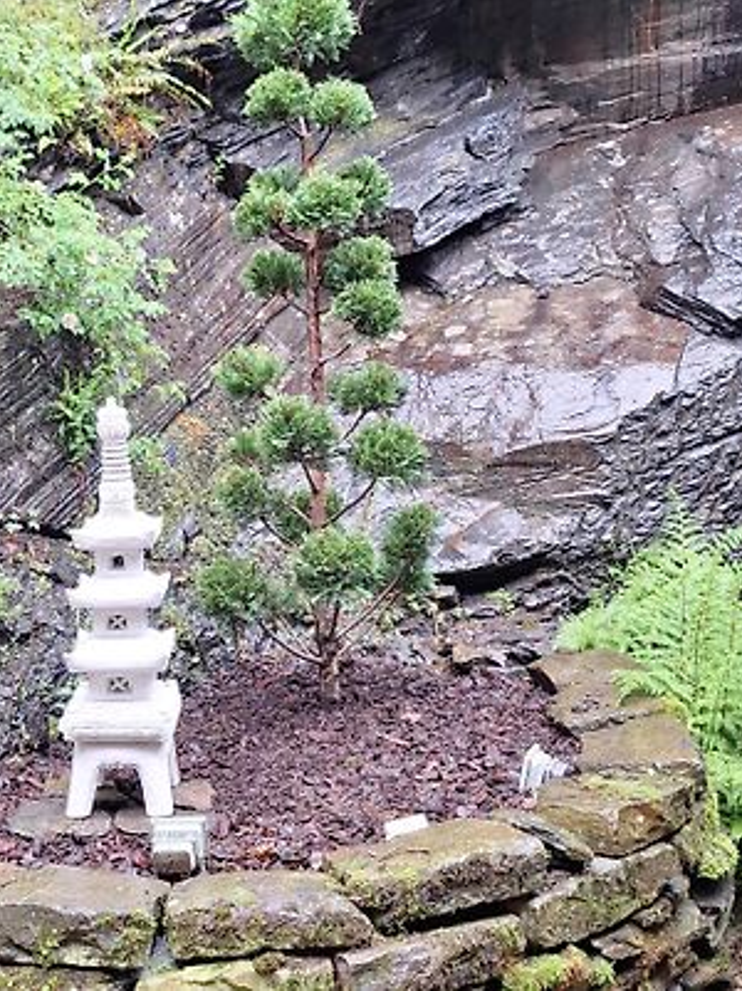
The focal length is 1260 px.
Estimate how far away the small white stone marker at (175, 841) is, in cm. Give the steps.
Edges: (178, 813), (178, 879)
Real span across the line of sight: about 16.9 cm
Apparent span = 879 - 813 = 66 px
Distance from the camera = focal length * real span / apparent span = 1260 * 16.9 / 66 = 322.6 cm
